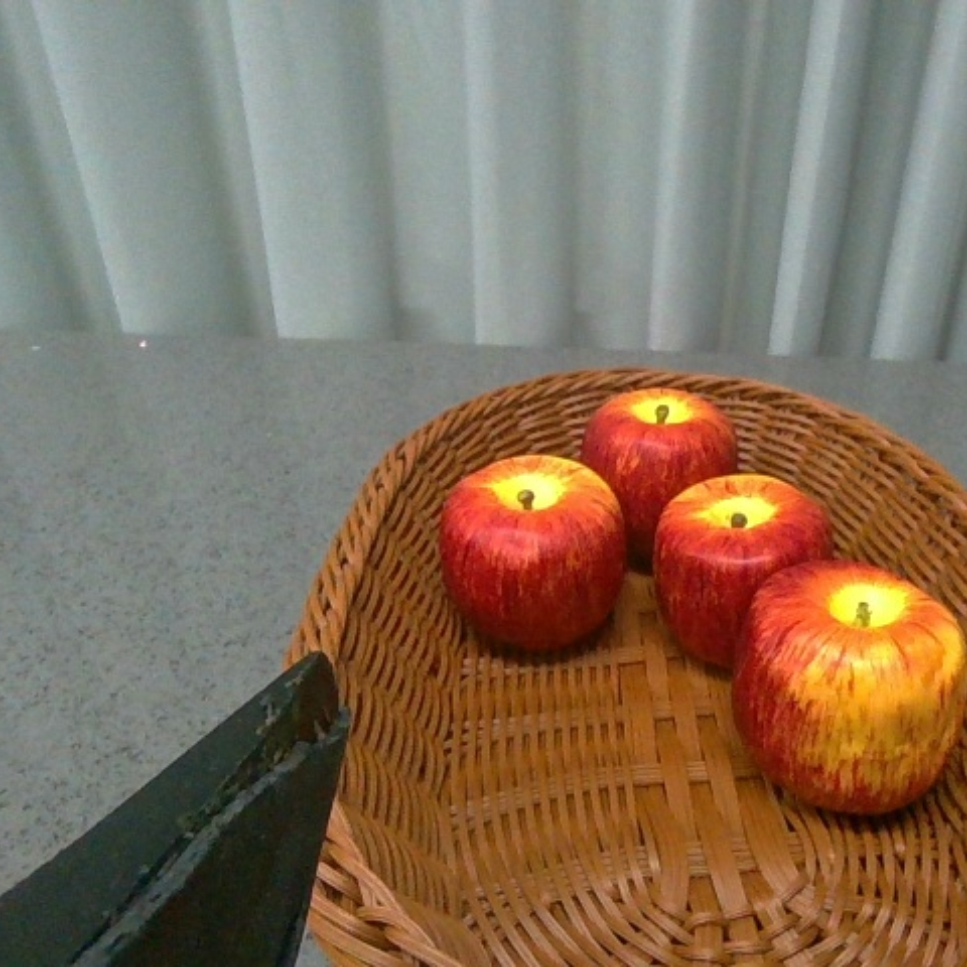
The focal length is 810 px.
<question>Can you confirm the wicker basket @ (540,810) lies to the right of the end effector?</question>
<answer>No.</answer>
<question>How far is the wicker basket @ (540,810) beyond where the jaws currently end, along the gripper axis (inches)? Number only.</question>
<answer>3.4</answer>
